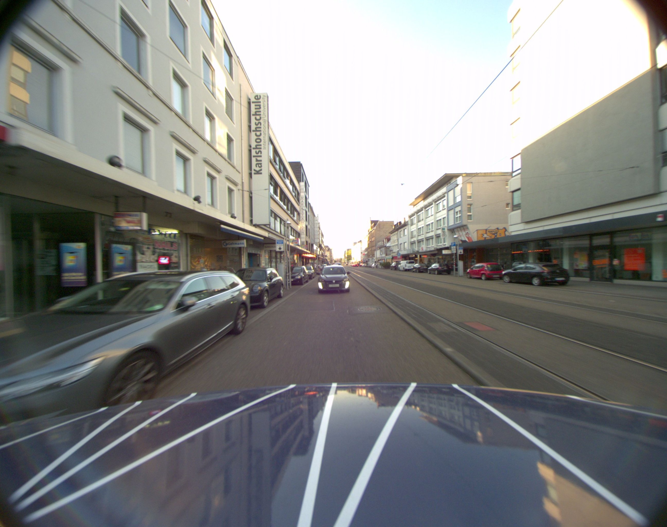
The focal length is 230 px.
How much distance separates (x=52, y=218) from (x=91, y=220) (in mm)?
736

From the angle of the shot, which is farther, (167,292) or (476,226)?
(476,226)

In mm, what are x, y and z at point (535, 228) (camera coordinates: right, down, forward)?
(16928, -3173, 19795)

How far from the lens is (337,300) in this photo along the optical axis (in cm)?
1045

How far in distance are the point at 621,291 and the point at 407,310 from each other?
13.0 m

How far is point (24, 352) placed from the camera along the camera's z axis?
7.40 ft

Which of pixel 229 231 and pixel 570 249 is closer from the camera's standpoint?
pixel 229 231

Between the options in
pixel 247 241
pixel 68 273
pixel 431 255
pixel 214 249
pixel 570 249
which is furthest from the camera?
pixel 431 255

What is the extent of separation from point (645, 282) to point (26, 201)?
24.8 meters

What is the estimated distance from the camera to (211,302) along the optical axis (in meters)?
4.32

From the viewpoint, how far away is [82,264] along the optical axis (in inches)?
253

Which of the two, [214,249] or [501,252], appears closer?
[214,249]

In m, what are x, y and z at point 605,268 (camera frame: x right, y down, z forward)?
(17.00, 0.13, 14.73)

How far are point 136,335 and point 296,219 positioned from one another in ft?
119

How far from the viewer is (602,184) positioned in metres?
14.4

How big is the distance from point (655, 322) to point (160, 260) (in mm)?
14928

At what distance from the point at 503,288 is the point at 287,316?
14093 mm

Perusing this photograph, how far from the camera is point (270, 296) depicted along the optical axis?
29.6 ft

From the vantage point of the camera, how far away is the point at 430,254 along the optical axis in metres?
41.1

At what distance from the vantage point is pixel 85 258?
21.1ft

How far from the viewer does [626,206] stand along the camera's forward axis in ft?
44.2

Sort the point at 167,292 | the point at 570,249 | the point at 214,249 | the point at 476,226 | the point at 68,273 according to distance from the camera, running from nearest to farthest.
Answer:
1. the point at 167,292
2. the point at 68,273
3. the point at 214,249
4. the point at 570,249
5. the point at 476,226

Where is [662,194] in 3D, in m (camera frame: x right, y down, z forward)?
(16.78, -3.64, 11.99)
